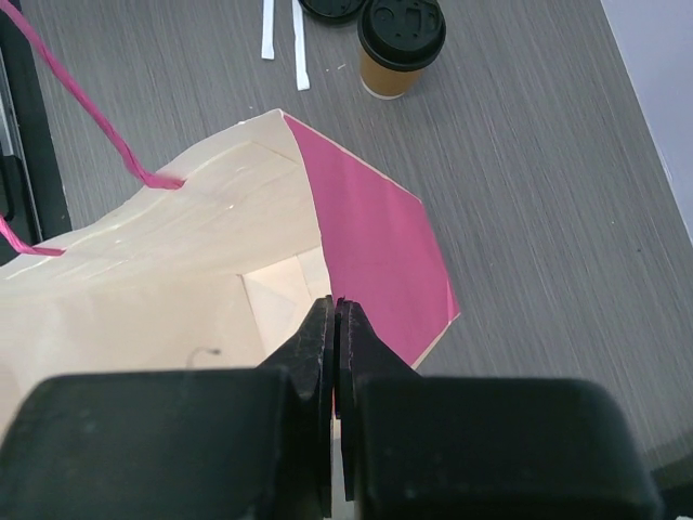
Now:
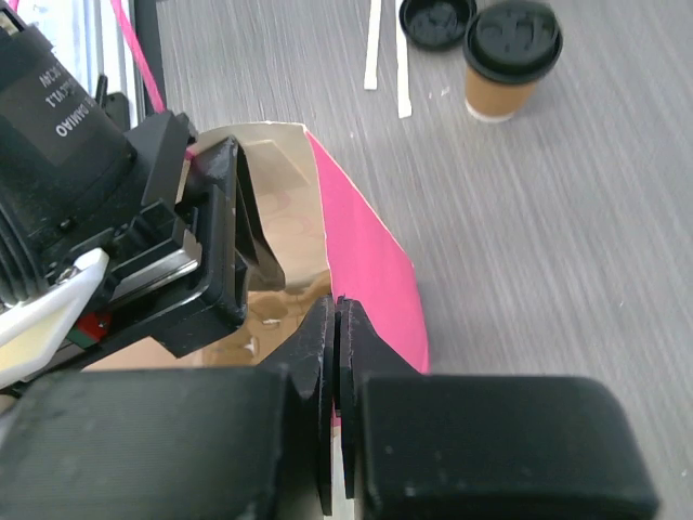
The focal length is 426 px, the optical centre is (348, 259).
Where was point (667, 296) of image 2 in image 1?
[525, 256]
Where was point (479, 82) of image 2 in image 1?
[373, 65]
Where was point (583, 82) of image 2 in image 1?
[463, 65]
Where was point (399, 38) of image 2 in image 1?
[294, 7]
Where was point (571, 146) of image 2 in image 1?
[453, 125]
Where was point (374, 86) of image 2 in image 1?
[271, 56]
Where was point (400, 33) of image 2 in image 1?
[295, 2]
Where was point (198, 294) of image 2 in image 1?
moved
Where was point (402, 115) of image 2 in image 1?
[300, 87]
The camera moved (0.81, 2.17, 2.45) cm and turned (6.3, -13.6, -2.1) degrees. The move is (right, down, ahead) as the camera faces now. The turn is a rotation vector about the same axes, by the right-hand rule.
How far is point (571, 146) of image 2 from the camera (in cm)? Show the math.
Match in image 1: (453, 125)
Lens distortion: small
Without the rotation = (453, 125) rotated by (-6.3, 13.6, 2.1) degrees = (569, 171)
Shift in y = 171 - 146 = 25 px
Pixels from centre = 171 - 259 = -88 px
Depth = (focal length * move down - pixels from centre * move ahead) / shift = (426 * 2.17 - (-88) * 2.45) / 25 = (924.42 - (-215.6)) / 25 = 1140.02 / 25 = 45.6 cm
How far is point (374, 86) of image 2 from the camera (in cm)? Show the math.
Match in image 1: (271, 56)
Lens distortion: small
Without the rotation = (271, 56) rotated by (-6.3, 13.6, 2.1) degrees = (380, 112)
Shift in y = 112 - 86 = 26 px
Pixels from centre = 112 - 259 = -147 px
Depth = (focal length * move down - pixels from centre * move ahead) / shift = (426 * 2.17 - (-147) * 2.45) / 26 = (924.42 - (-360.15)) / 26 = 1284.57 / 26 = 49.4 cm
